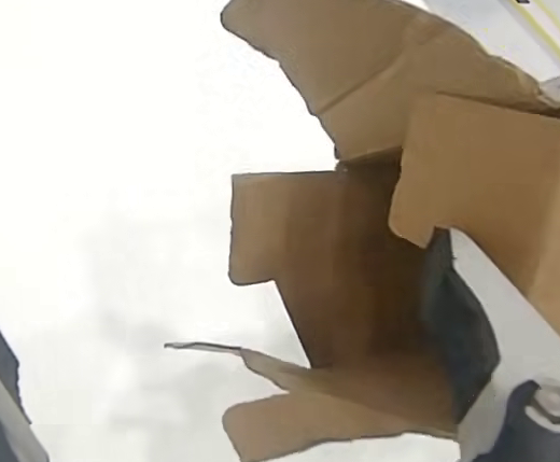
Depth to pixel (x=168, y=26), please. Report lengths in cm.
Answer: I'd say 41.3 cm.
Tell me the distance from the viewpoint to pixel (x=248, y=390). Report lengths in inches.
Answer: Depth: 12.2 in.
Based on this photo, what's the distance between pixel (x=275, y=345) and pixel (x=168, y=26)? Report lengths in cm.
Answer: I'd say 26.9 cm.
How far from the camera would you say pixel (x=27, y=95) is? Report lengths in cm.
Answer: It's 31.7 cm away.
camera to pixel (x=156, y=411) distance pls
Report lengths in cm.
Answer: The camera is 27.5 cm from pixel (x=156, y=411).
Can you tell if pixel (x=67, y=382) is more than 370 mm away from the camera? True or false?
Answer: false
